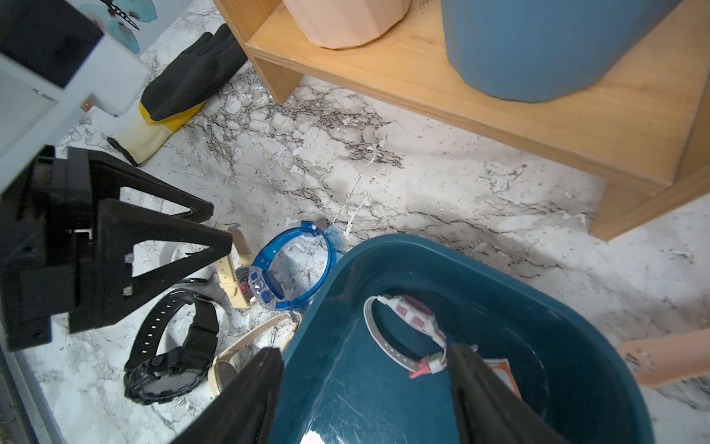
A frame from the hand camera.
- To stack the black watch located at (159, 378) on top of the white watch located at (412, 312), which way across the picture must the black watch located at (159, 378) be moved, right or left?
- Right
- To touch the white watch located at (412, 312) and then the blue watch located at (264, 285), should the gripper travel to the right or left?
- Left
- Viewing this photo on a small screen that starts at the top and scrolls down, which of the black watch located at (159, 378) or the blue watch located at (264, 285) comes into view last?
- The black watch
